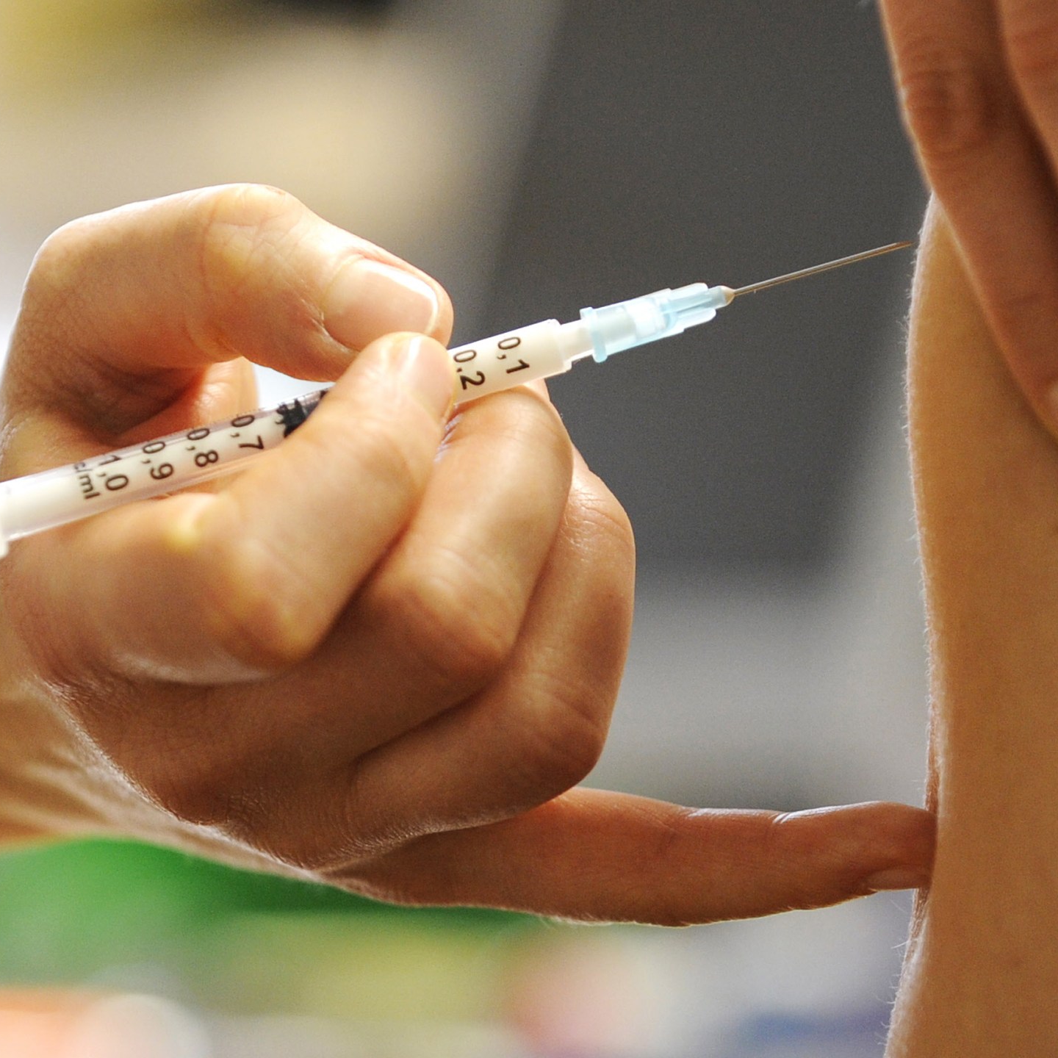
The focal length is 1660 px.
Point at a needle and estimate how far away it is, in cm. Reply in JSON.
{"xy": [815, 270], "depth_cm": 21.0}
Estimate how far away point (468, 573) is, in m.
0.20
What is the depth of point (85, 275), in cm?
23.4
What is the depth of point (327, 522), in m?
0.19
